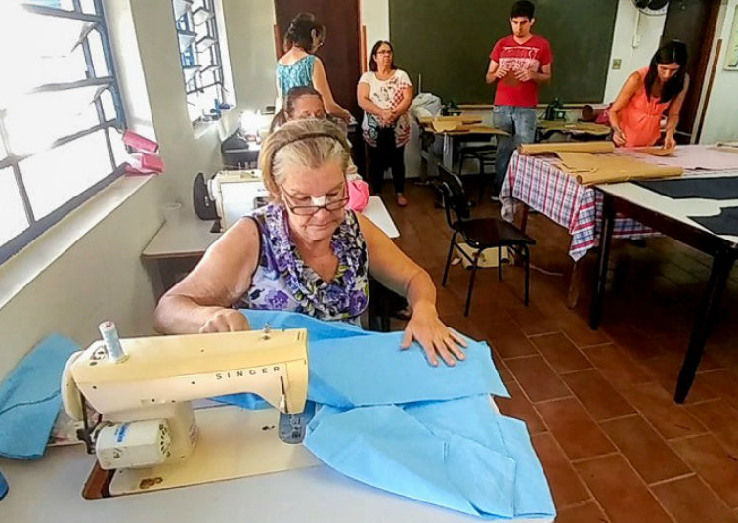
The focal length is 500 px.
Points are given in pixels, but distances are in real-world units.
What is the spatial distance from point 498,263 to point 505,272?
9 centimetres

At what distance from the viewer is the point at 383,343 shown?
1132 mm

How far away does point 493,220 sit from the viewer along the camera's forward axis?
305 cm

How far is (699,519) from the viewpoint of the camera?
1.61 metres

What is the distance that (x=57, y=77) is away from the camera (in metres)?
1.74

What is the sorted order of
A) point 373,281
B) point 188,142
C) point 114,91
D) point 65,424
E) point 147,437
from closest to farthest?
1. point 147,437
2. point 65,424
3. point 373,281
4. point 114,91
5. point 188,142

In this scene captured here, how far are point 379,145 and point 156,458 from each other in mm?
4226

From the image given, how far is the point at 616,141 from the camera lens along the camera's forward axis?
325cm

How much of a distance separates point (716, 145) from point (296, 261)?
340cm

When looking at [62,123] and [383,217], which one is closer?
[62,123]

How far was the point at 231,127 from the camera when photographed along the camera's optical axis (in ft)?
14.8

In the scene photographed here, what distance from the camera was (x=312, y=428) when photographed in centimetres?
89

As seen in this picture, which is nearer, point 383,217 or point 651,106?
point 383,217

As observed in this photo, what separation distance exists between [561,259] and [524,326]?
1.08 meters

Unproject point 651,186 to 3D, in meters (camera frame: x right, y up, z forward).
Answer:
(1.36, 0.36, 2.43)

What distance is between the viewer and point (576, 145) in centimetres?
295

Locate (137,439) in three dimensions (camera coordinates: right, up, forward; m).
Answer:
(-0.38, -0.29, 0.82)

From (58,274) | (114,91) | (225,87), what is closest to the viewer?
(58,274)

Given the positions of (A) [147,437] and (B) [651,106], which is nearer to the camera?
(A) [147,437]

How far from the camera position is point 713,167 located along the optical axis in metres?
2.78

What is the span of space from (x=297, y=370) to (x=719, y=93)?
7484 mm

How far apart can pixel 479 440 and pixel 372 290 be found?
3.23 ft

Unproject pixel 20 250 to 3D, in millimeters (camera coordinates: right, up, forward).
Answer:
(-929, 28, 1345)
